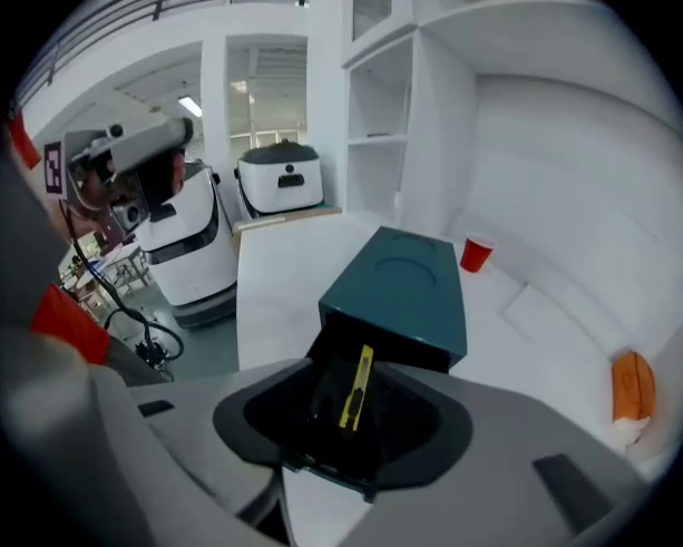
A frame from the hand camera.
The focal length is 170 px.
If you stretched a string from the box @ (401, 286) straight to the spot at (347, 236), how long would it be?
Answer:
0.282 meters
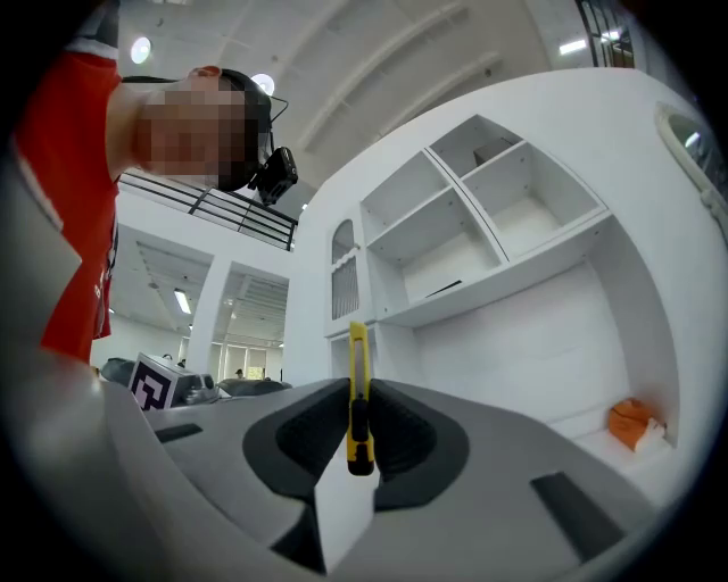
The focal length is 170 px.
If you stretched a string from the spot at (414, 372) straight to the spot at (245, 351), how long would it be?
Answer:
6.085 meters
